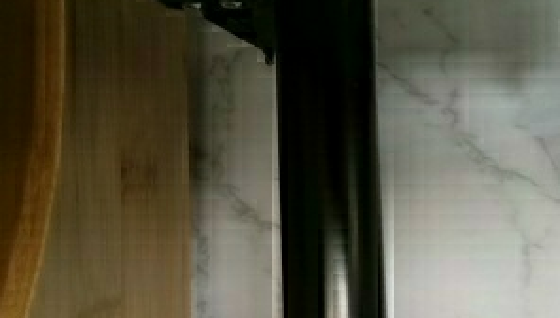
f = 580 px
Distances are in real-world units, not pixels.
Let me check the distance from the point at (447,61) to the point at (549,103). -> Approx. 37 mm.
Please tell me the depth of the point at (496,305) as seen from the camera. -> Approx. 194 mm.
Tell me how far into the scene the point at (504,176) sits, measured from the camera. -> Approx. 198 mm.
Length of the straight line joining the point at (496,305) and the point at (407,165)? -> Approx. 56 mm.
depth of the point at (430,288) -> Approx. 198 mm.
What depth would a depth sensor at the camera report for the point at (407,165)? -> Approx. 204 mm.
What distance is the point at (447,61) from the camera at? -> Approx. 205 mm.
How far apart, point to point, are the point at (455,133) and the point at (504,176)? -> Approx. 22 mm.
